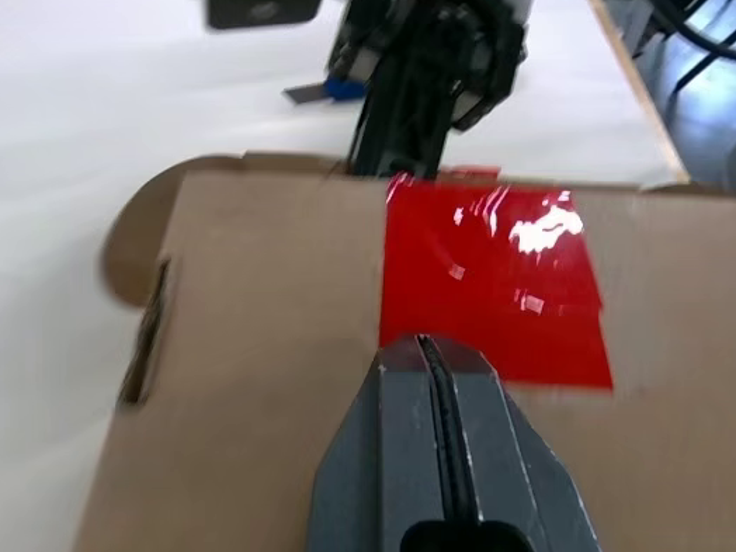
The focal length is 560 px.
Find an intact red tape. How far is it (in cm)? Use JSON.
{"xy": [489, 270], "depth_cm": 12.0}
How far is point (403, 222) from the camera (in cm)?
12.5
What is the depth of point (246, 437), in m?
0.098
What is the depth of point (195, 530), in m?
0.088
